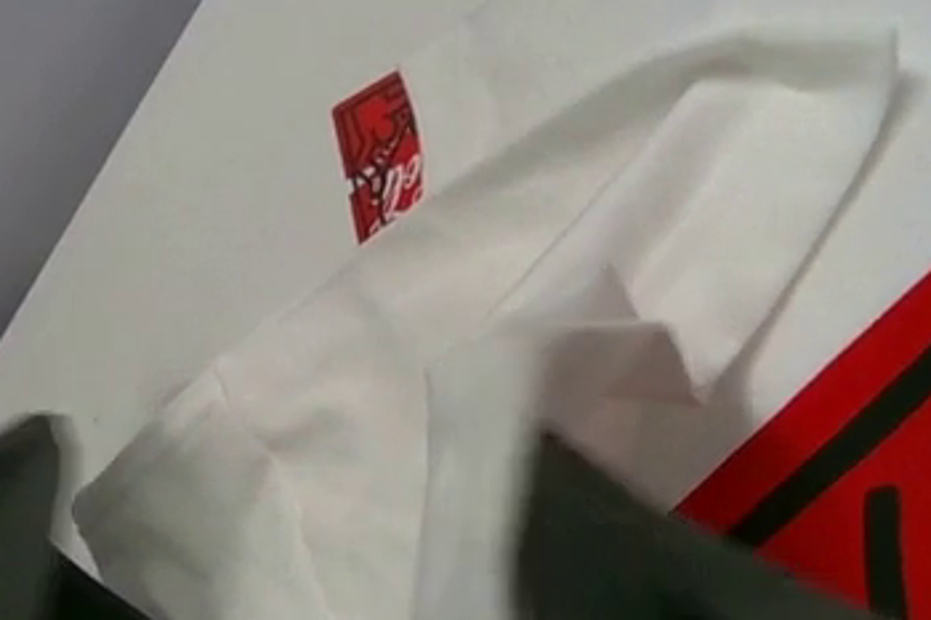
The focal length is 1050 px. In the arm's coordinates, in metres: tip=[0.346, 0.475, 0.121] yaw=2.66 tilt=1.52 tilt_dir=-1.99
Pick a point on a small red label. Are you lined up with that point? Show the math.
Small red label: pixel (376, 158)
Spot straight below the gripper: (682, 596)
Offset right in the image ≈ -0.075 m
Offset up in the image ≈ 0.164 m
Image right, in the arm's axes = (cos(yaw), sin(yaw)) = (cos(2.66), sin(2.66)) = (-0.886, 0.463)
Image up, in the arm's axes = (-sin(yaw), cos(yaw)) = (-0.463, -0.886)
Move = offset right · image right + offset up · image up = -0.075 · (-0.886, 0.463) + 0.164 · (-0.463, -0.886) = (-0.009, -0.180) m
Goal = tip + move = (0.346, 0.475) + (-0.009, -0.180) = (0.337, 0.295) m
Length of the move = √((-0.009)² + (-0.180)²) = 0.180 m
Lined up (within 0.02 m)? 0.180 ≥ 0.02, so no
